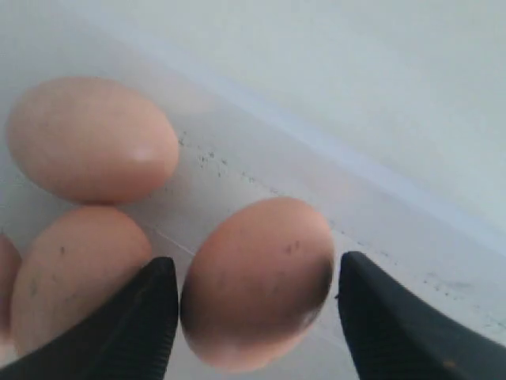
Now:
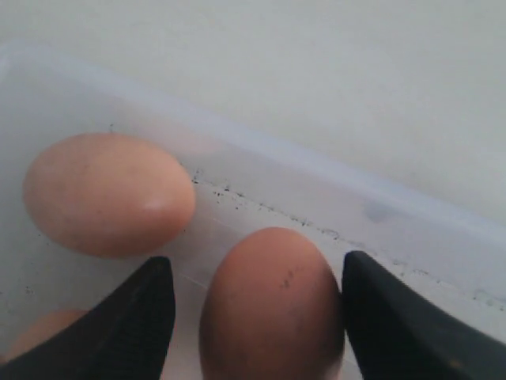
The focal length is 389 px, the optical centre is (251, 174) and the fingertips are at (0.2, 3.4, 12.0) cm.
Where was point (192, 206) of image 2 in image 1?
[175, 166]
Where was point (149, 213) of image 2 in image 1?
[133, 165]
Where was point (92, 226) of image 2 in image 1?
[75, 171]
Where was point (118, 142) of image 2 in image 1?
[109, 89]
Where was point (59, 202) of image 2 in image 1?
[43, 142]
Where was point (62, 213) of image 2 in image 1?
[45, 154]
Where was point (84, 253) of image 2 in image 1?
[65, 197]
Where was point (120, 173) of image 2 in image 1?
[108, 121]
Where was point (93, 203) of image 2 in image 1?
[78, 148]
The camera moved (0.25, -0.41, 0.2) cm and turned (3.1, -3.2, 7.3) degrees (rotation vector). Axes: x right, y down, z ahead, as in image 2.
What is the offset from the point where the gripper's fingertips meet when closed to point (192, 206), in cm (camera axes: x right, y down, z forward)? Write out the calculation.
In image 1: (175, 166)
Lens distortion: small
Without the rotation = (175, 166) rotated by (-3.1, 3.2, -7.3) degrees = (198, 195)
Disparity in y = 195 - 206 = -11 px
Pixels from centre = 195 - 174 = 21 px
Depth = (focal length × move down - pixels from centre × move ahead) / disparity = (389 × (-0.41) - 21 × 0.2) / (-11) = (-159.49 - 4.2) / (-11) = -163.69 / (-11) = 14.9 cm
Right of the camera = (x - centre x) × depth / focal length = (192 - 251) × 14.9 / 389 = -2.3 cm
Down from the camera = (y - centre y) × depth / focal length = (206 - 174) × 14.9 / 389 = 1.2 cm
From the fingertips = (right, down, depth) - fingertips = (-2.3, 1.2, 14.9) - (0.2, 3.4, 12.0) = (-2.5, -2.2, 2.9) cm
Between the fingers? no
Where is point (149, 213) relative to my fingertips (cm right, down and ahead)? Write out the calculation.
In image 1: (133, 165)
Lens distortion: small
Without the rotation = (133, 165) rotated by (-3.1, 3.2, -7.3) degrees = (157, 199)
Disparity in y = 199 - 213 = -14 px
Pixels from centre = 199 - 174 = 25 px
Depth = (focal length × move down - pixels from centre × move ahead) / disparity = (389 × (-0.41) - 25 × 0.2) / (-14) = (-159.49 - 5) / (-14) = -164.49 / (-14) = 11.7 cm
Right of the camera = (x - centre x) × depth / focal length = (149 - 251) × 11.7 / 389 = -3.1 cm
Down from the camera = (y - centre y) × depth / focal length = (213 - 174) × 11.7 / 389 = 1.2 cm
From the fingertips = (right, down, depth) - fingertips = (-3.1, 1.2, 11.7) - (0.2, 3.4, 12.0) = (-3.3, -2.2, -0.3) cm
Between the fingers? no
